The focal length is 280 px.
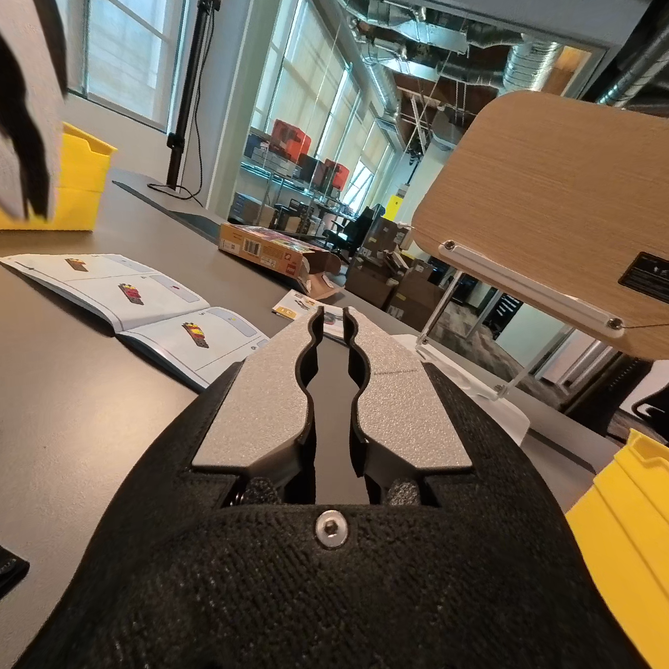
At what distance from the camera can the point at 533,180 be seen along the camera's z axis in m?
0.35

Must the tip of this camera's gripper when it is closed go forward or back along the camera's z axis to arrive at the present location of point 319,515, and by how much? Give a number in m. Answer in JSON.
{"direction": "back", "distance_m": 0.101}

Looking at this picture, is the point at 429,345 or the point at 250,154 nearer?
the point at 429,345

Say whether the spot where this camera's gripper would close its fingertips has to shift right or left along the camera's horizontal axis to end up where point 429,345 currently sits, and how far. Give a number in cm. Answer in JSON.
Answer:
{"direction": "right", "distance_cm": 17.0}

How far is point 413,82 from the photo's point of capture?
178.22 inches

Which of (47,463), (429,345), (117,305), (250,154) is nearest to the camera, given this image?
(47,463)

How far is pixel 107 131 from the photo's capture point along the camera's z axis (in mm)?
2426

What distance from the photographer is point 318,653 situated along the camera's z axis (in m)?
0.04

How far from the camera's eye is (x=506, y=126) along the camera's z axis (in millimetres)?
368

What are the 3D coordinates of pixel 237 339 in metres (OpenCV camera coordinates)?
(-0.093, 0.005, 0.270)

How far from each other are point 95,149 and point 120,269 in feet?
0.53

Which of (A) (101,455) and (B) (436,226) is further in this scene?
(B) (436,226)

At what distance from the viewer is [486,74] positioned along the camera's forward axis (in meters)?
3.33

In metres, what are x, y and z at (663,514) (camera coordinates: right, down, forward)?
(0.198, 0.108, 0.169)

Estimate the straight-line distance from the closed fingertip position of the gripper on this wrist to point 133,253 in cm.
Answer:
32.5

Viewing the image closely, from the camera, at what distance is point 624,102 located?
2.25m

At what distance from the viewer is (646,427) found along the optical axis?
3.46 meters

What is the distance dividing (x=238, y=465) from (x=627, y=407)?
392.0 cm

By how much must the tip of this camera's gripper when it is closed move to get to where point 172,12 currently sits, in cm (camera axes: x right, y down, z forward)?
(-141.2, -279.5, 229.1)

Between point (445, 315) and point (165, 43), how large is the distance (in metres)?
4.63

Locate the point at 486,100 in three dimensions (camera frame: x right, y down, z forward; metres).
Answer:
(2.335, -3.587, 4.309)

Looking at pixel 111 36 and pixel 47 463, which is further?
pixel 111 36

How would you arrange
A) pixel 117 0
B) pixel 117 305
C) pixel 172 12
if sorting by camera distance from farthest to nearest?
pixel 172 12, pixel 117 0, pixel 117 305

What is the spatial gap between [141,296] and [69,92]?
315.8 centimetres

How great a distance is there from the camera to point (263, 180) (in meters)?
4.29

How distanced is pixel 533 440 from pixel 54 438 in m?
0.47

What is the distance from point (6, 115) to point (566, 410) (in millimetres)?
2983
